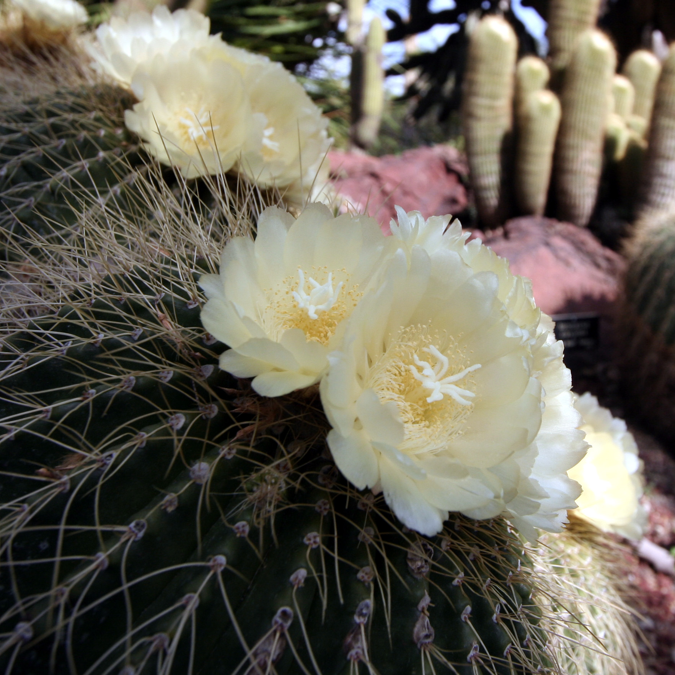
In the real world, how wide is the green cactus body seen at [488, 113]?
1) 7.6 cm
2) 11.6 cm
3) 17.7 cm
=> 2
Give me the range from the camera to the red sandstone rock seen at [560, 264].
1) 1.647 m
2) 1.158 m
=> 1
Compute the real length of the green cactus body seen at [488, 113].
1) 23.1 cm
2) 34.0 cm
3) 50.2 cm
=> 3
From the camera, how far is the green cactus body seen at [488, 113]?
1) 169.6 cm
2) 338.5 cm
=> 1
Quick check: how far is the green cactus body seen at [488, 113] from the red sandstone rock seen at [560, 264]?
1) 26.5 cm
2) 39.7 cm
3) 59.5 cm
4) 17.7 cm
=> 2
